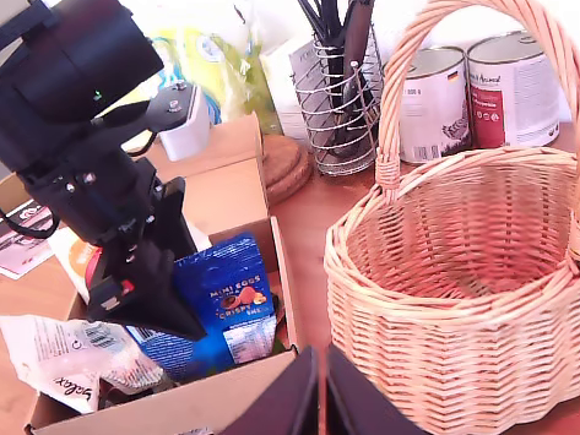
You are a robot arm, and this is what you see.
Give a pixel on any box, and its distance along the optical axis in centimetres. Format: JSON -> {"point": [134, 434], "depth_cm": 39.8}
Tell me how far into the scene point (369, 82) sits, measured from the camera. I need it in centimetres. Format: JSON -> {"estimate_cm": 72.3}
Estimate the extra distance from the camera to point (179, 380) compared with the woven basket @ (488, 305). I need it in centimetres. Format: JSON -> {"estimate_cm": 14.1}
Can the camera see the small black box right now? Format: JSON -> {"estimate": false}
